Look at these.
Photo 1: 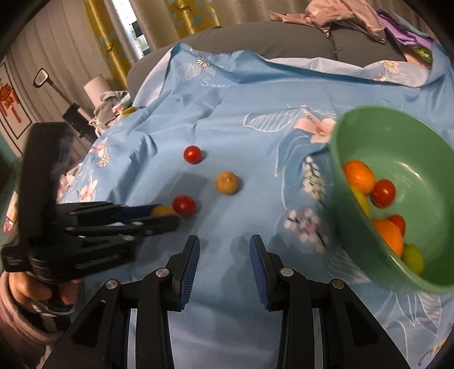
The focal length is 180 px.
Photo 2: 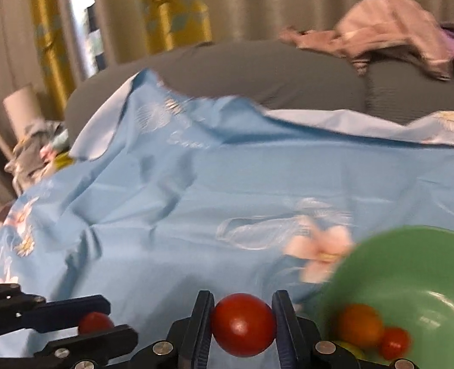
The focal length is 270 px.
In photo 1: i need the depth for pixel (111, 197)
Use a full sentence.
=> From the lens, pixel (111, 197) is about 0.229 metres away.
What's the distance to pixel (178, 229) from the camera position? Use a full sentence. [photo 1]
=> Measured from the camera, pixel (178, 229) is 0.194 metres away.
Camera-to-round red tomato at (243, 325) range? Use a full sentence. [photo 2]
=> The round red tomato at (243, 325) appears at a camera distance of 0.092 metres.
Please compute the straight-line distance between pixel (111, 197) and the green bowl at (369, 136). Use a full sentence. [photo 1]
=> Pixel (111, 197) and the green bowl at (369, 136) are 0.363 metres apart.
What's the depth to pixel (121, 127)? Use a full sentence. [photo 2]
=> The z-distance from the camera to pixel (121, 127) is 0.578 metres.
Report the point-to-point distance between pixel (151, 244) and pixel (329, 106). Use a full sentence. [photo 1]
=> The 3D distance between pixel (151, 244) and pixel (329, 106) comes to 0.361 metres.
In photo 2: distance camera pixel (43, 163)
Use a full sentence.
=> In camera coordinates, pixel (43, 163) has a depth of 0.652 metres.
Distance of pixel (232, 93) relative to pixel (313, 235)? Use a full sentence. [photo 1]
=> The actual distance between pixel (313, 235) and pixel (232, 93) is close to 0.388 metres.
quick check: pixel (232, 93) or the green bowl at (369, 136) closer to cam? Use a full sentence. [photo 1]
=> Of pixel (232, 93) and the green bowl at (369, 136), the shallower in depth is the green bowl at (369, 136).
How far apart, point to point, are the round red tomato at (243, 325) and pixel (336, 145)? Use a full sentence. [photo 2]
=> The distance separating the round red tomato at (243, 325) and pixel (336, 145) is roughly 0.452 metres.
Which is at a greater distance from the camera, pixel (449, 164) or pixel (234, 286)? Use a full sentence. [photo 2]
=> Seen from the camera, of pixel (449, 164) and pixel (234, 286) the further one is pixel (449, 164).
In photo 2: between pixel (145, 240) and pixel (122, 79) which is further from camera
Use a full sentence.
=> Between pixel (122, 79) and pixel (145, 240), the one that lies farther from the camera is pixel (122, 79).
